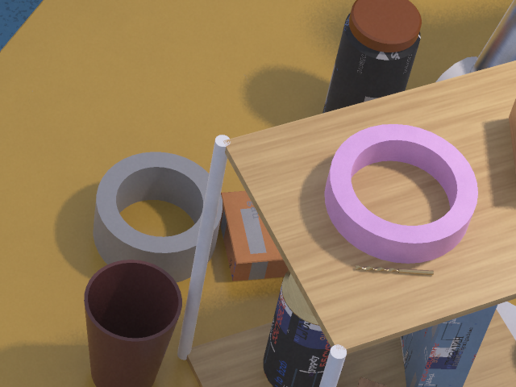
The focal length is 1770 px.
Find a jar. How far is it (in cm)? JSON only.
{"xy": [374, 52], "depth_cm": 155.6}
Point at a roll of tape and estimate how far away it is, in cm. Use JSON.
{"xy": [151, 184], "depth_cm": 157.5}
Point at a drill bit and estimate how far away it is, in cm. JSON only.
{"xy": [397, 270], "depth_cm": 121.8}
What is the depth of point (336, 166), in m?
1.240
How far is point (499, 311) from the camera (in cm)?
156.9
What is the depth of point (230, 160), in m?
1.268
